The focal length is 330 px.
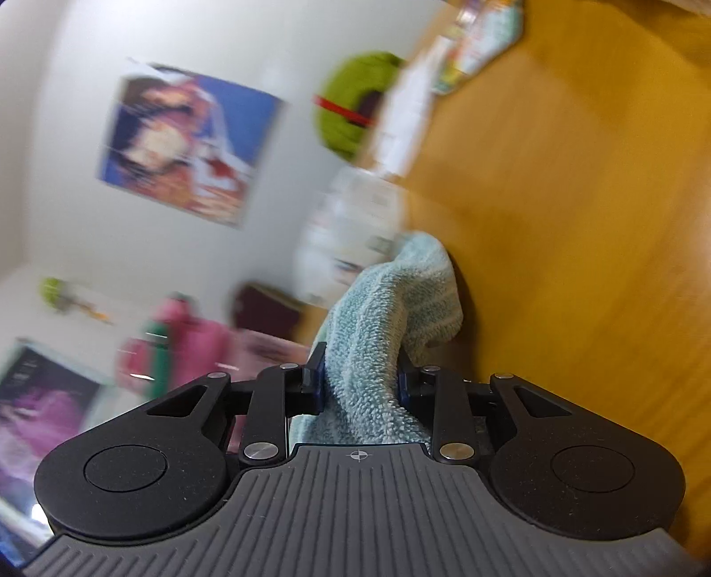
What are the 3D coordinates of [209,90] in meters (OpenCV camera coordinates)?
(-0.745, -0.919, 1.288)

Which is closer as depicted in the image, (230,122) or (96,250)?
(230,122)

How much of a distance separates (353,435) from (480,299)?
12.2 centimetres

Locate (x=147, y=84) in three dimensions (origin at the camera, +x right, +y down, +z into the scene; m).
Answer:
(-1.103, -0.997, 1.198)

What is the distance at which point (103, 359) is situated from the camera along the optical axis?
136.3cm

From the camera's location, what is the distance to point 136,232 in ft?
5.078

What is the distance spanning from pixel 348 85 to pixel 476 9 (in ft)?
3.547

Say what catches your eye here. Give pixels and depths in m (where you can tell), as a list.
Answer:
- bottle [187, 337]
- light blue-green cloth [391, 311]: 0.129 m

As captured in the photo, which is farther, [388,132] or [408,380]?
[388,132]

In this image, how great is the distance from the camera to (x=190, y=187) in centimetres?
149.5

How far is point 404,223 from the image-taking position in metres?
0.334

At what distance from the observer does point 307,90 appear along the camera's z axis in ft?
4.486

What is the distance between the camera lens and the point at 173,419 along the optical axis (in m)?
0.060

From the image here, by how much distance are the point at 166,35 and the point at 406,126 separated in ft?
5.316

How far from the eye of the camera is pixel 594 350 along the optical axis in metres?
0.105

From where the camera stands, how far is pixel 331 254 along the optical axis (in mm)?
357

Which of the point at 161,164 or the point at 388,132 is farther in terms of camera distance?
the point at 161,164

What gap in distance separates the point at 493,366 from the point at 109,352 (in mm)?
1981
